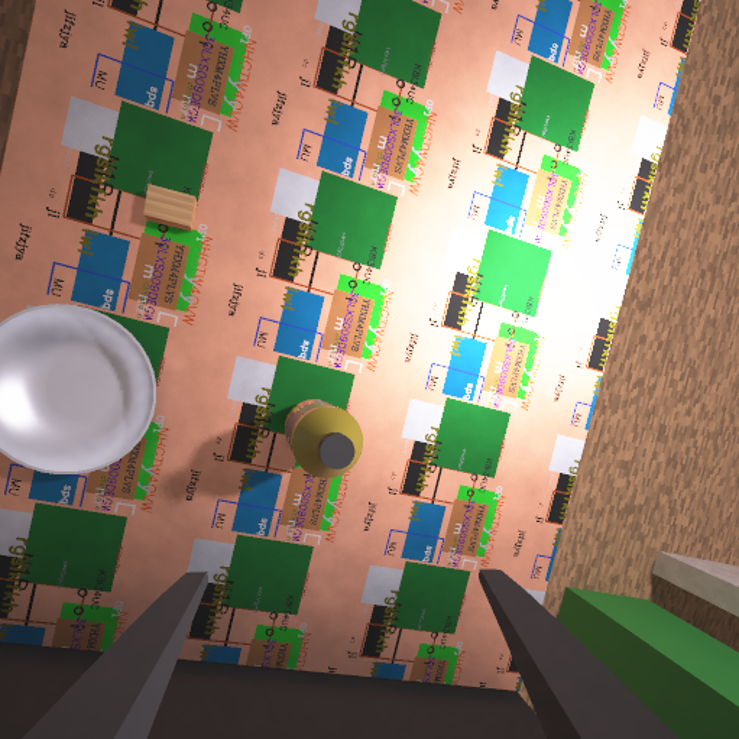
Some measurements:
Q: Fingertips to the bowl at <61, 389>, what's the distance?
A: 40.8 centimeters.
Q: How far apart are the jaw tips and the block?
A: 41.9 centimeters.
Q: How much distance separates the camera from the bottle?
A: 35.2 centimeters.
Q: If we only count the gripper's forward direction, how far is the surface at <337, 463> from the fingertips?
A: 18.5 centimeters.
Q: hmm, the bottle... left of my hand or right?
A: Left.
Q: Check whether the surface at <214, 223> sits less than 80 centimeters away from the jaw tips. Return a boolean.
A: True
